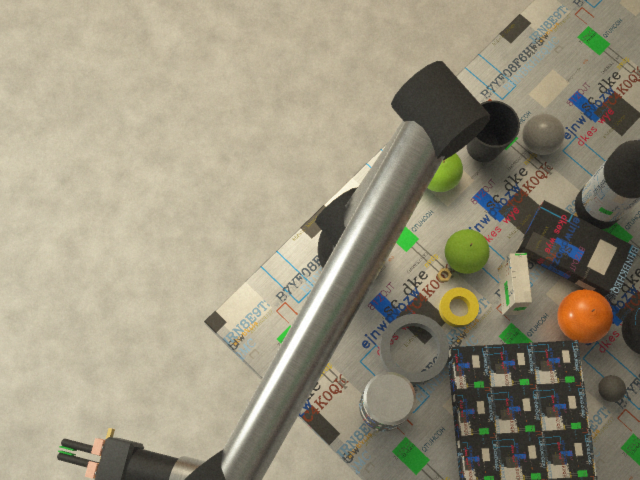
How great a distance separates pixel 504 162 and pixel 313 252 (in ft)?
1.14

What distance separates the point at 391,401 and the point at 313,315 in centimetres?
23.2

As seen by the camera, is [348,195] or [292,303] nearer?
[348,195]

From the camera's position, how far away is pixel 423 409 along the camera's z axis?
55.36 inches

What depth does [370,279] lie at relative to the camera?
3.744ft

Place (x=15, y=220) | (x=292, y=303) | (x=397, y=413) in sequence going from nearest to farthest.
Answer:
(x=397, y=413)
(x=292, y=303)
(x=15, y=220)

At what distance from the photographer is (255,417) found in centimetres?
116.6

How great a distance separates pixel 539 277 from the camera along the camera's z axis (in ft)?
4.82

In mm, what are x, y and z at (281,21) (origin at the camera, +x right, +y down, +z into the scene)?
(-106, -599, 2553)

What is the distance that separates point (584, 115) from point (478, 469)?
2.021ft

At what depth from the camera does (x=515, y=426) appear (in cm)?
134.9

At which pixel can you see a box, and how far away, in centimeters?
[577, 250], 144.1 centimeters

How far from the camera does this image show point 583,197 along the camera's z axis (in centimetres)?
145.6

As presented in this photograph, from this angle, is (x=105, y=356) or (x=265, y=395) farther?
(x=105, y=356)

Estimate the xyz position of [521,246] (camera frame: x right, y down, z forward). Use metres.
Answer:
(0.312, 0.010, 1.443)

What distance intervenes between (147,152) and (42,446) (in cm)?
78.2

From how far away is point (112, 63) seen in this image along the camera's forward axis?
2507 millimetres

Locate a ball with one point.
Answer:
[543, 134]

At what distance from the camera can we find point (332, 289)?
1.14m
